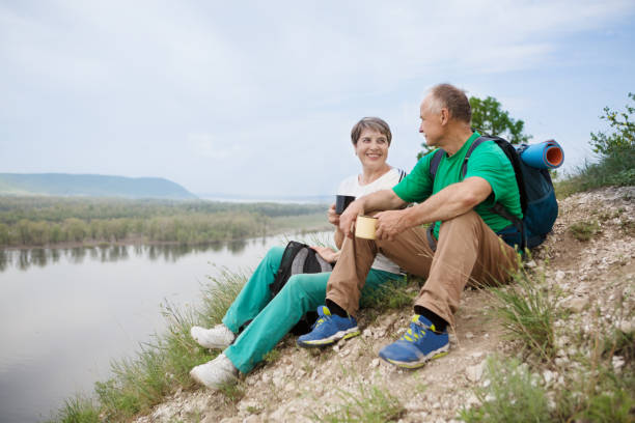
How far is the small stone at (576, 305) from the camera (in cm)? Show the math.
Endpoints: (567, 304), (587, 304)
Physical size ≈ 10.0 cm
Size in pixels = 587 - 567 = 20 px
Focal length ≈ 380 px
Depth = focal length · physical size / size in pixels = 380 · 10.0 / 20 = 190.0 cm
